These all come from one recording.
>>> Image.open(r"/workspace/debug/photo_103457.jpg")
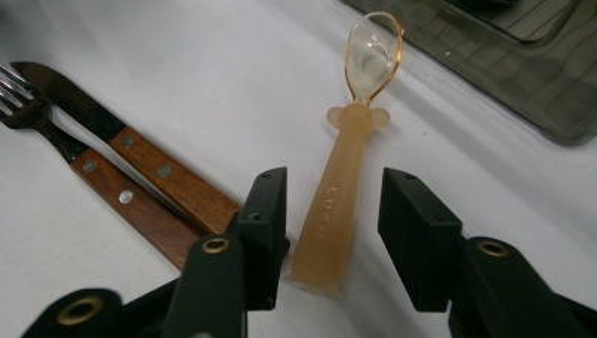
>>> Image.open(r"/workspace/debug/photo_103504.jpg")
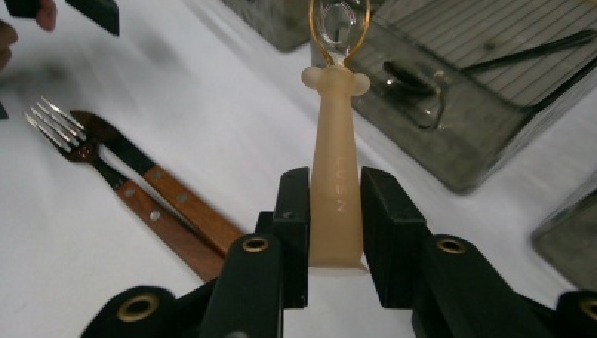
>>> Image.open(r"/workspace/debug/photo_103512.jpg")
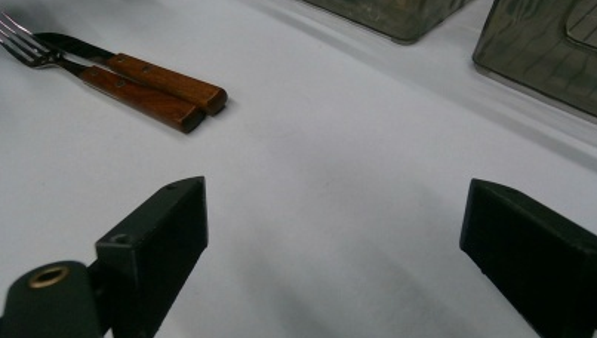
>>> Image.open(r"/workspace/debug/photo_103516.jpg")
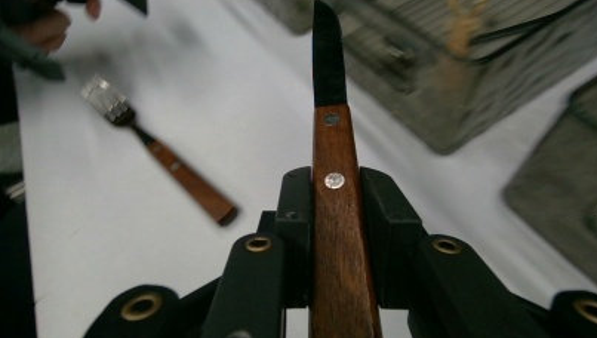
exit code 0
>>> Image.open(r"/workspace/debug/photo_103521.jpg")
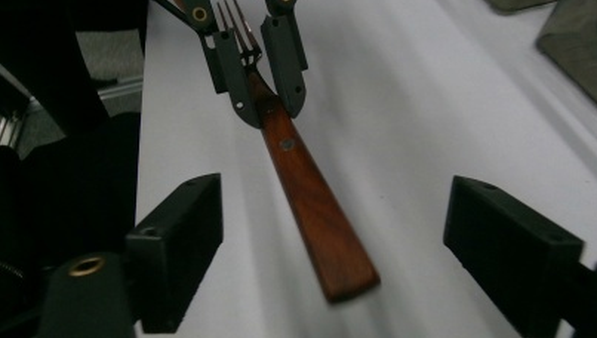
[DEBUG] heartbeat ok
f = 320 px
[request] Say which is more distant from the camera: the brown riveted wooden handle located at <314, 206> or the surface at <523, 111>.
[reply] the surface at <523, 111>
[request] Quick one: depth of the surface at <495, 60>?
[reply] 204 mm
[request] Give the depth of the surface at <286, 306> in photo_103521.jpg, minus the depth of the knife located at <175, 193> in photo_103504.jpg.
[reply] -57 mm
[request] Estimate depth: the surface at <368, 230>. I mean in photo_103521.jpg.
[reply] 154 mm
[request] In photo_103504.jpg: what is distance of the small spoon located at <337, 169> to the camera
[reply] 85 mm
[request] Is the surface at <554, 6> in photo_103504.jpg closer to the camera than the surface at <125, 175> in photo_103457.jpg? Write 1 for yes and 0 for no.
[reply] 0
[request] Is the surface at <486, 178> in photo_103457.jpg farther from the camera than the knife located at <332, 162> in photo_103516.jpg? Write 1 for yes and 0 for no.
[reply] 1
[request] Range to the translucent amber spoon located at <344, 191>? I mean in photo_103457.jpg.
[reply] 119 mm
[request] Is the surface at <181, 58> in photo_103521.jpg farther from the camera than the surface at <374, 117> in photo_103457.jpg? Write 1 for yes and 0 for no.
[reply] 1
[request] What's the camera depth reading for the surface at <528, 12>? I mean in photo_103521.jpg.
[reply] 224 mm
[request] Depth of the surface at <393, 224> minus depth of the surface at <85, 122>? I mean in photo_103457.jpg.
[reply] -73 mm
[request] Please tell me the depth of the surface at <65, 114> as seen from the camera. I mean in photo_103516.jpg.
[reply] 304 mm
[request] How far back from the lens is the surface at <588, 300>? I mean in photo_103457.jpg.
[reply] 104 mm
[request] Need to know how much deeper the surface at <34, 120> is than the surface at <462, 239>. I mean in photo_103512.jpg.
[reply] 104 mm
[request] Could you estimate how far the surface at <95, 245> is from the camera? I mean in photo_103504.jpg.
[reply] 196 mm
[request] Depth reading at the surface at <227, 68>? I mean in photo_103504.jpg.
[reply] 272 mm
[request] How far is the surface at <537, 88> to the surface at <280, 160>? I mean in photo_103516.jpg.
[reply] 174 mm
